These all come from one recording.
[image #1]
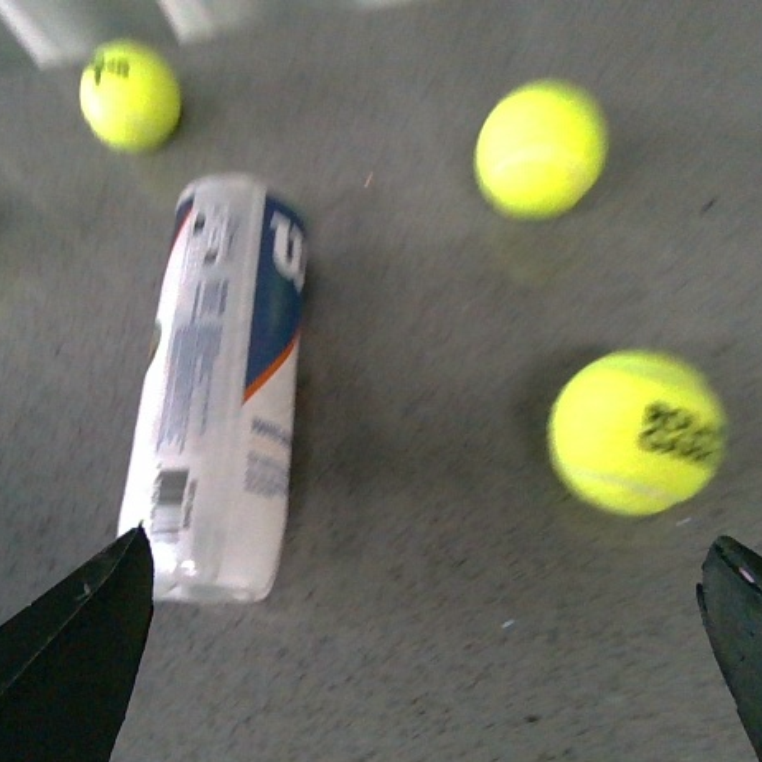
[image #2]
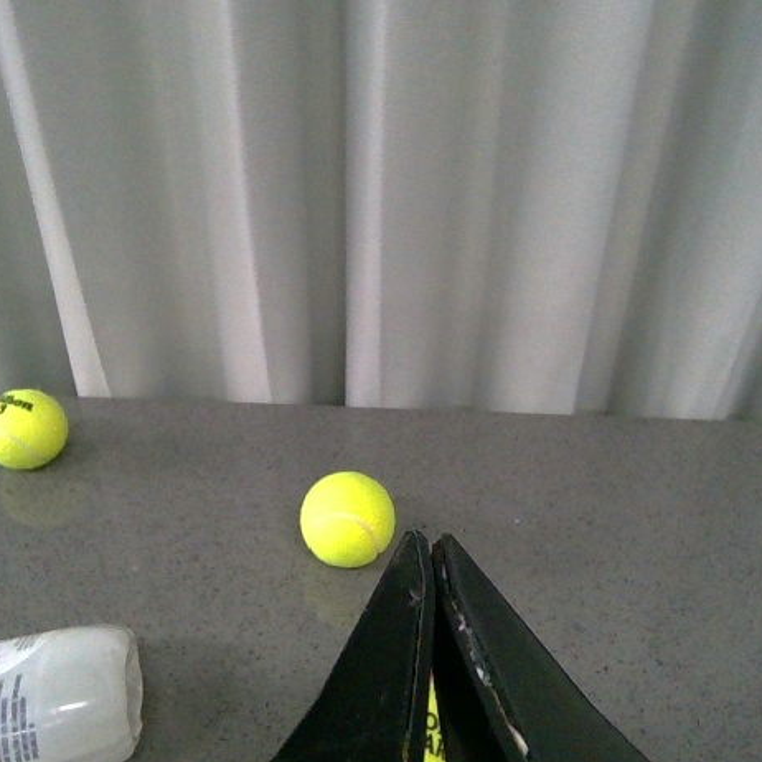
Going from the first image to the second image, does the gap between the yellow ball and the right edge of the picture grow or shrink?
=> Grow.
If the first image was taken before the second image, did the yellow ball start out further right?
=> Yes.
